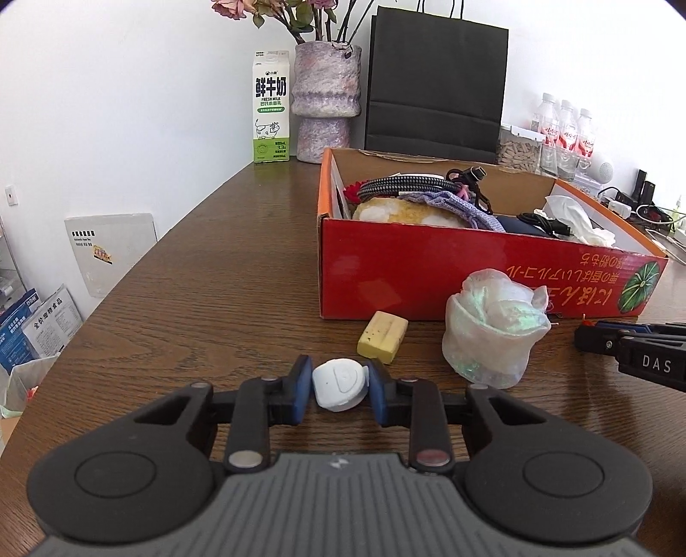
Is the spot at (334, 158) less than 22 in out from the lens?
=> yes
How much farther away does the spot at (508, 90) sit than the spot at (530, 315)? Report lengths in inches.
=> 16.2 in
How distant is the spot at (508, 90) from the spot at (240, 250)? Report lengths in inches.
=> 26.5 in
distance from camera to the spot at (421, 51)? Report lengths in inches.
=> 17.8 in
whether the spot at (258, 418) is farther from the viewer than the spot at (289, 345)
=> no
camera to the spot at (240, 250) distance pls
Report lengths in inches.
=> 11.4 in
